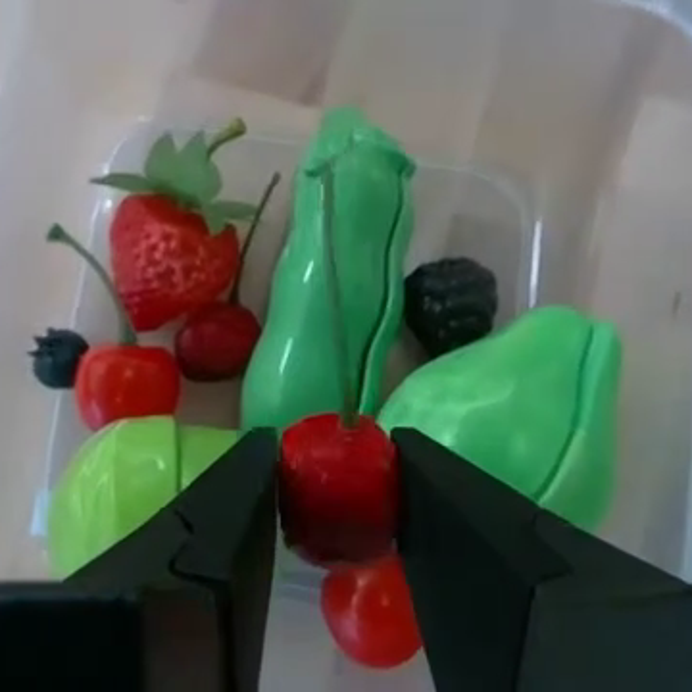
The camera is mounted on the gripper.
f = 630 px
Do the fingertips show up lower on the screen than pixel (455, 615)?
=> No
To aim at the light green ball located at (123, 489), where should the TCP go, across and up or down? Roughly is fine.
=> 4 cm left, 1 cm down
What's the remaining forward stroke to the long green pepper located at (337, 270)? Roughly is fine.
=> 4 cm
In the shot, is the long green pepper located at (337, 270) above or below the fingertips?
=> Above
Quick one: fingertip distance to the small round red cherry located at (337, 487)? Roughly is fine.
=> 2 cm
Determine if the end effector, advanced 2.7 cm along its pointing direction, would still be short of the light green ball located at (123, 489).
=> No
